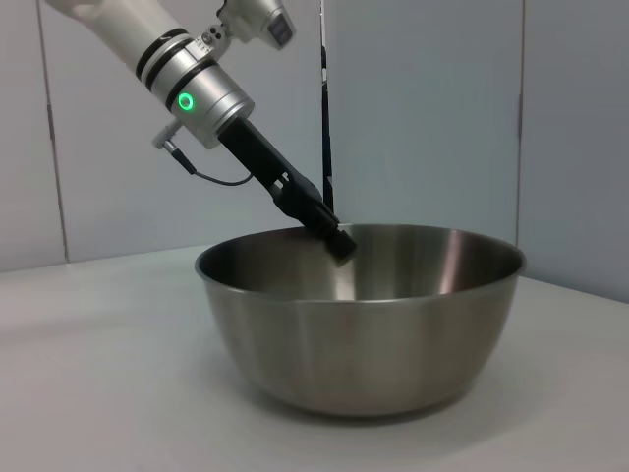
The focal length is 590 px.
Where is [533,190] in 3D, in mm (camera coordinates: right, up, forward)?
(235, 52, 663)

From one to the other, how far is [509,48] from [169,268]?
48.8 cm

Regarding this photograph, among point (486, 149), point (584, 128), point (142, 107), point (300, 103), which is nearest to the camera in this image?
point (584, 128)

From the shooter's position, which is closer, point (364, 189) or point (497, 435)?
point (497, 435)

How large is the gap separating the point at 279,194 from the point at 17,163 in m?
0.453

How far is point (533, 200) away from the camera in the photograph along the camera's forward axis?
0.665 metres

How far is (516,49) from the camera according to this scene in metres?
0.655

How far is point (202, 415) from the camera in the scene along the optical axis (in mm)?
383

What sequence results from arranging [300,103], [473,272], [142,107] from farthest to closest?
[300,103] → [142,107] → [473,272]

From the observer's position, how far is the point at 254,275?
475mm

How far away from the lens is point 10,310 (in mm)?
614

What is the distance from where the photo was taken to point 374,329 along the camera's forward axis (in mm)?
313

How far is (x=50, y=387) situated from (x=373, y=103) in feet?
2.031

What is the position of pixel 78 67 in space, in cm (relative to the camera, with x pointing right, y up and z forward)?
(-31.0, 21.7, 76.8)

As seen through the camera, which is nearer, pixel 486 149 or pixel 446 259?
pixel 446 259

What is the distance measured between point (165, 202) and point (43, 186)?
6.30 inches

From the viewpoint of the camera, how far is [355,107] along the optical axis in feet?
3.062

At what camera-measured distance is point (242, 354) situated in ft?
1.193

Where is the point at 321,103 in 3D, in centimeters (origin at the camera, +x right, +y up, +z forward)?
(0.1, 21.9, 97.6)

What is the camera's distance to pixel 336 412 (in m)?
0.355

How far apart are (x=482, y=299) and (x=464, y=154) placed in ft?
1.482

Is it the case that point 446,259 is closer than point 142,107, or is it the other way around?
point 446,259
